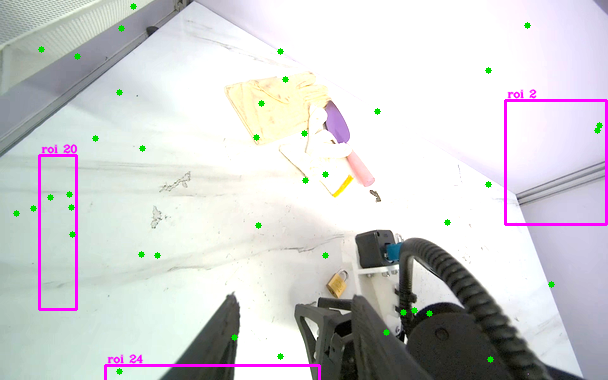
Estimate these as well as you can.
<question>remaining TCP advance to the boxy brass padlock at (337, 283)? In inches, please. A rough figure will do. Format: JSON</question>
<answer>{"answer_in": 7}</answer>
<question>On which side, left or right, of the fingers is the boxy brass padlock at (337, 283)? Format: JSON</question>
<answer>{"answer": "right"}</answer>
